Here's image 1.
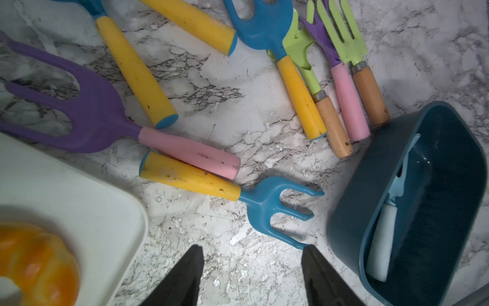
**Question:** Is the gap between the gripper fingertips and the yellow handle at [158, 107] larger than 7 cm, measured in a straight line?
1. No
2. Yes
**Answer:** 2.

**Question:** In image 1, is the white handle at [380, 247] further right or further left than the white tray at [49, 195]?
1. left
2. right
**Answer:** 2.

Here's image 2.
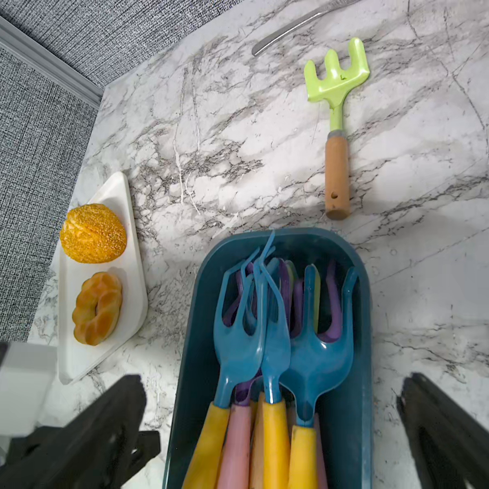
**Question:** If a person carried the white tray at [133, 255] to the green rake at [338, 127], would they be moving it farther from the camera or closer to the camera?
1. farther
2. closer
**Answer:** 2.

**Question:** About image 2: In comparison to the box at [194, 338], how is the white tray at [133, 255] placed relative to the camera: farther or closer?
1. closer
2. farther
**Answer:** 2.

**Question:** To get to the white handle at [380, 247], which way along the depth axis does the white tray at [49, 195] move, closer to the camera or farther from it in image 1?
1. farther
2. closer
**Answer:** 1.

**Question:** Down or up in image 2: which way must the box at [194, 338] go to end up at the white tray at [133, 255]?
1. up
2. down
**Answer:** 1.

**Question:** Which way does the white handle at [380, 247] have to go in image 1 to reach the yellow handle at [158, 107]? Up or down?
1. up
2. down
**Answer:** 1.

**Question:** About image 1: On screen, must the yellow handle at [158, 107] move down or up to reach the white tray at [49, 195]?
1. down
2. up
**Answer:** 1.

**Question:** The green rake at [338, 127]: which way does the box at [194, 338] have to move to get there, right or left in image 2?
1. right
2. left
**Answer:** 1.

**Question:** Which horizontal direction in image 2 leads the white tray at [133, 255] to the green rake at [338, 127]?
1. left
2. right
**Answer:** 2.

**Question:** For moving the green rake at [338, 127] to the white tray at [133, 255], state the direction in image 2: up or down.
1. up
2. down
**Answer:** 2.

